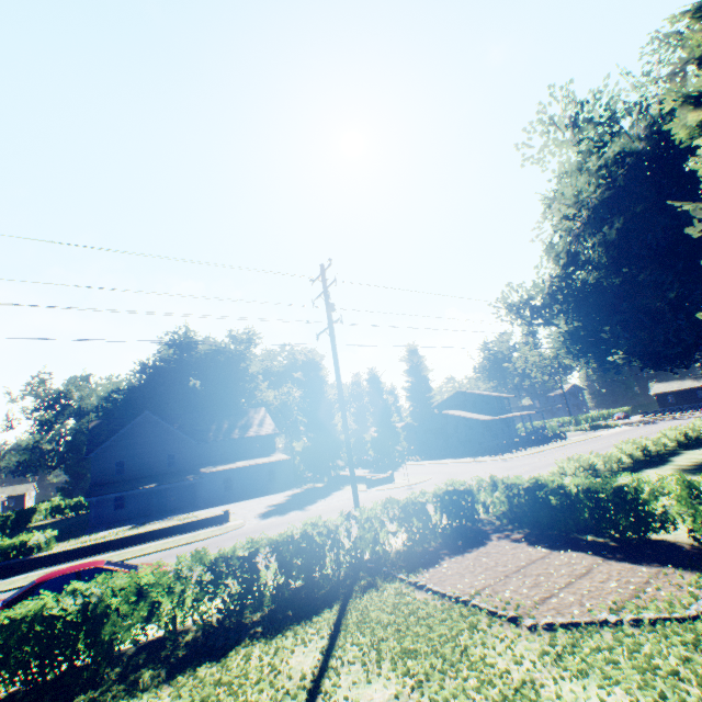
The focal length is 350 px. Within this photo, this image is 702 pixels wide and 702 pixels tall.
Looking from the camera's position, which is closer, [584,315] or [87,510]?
[584,315]

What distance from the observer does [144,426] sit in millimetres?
40375

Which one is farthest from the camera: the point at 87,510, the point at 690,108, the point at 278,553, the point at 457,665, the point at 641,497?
the point at 87,510

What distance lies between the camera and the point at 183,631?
857 centimetres

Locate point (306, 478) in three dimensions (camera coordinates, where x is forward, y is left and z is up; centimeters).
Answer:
(4691, 594, -1708)

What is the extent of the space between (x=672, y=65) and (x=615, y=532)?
12145mm

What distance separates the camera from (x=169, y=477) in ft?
124

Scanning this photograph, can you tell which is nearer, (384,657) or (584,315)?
(384,657)

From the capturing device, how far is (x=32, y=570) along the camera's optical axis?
18.6 metres

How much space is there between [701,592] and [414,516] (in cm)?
768

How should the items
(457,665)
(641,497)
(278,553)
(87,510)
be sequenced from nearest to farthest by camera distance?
(457,665), (278,553), (641,497), (87,510)

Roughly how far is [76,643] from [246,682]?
157 inches

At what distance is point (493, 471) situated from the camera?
1152 inches

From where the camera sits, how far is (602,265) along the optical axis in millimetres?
20562

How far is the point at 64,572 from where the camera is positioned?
10.5 m

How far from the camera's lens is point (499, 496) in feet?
48.6

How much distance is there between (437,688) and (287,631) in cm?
399

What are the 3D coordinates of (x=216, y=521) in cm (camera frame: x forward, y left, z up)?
(2377, 910, -1155)

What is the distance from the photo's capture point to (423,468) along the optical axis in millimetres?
39719

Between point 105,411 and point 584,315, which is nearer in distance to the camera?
point 584,315

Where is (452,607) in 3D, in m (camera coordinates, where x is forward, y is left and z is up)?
(8.13, -2.35, -5.93)

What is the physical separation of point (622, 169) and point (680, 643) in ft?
71.4

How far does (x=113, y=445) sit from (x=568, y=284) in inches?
1797
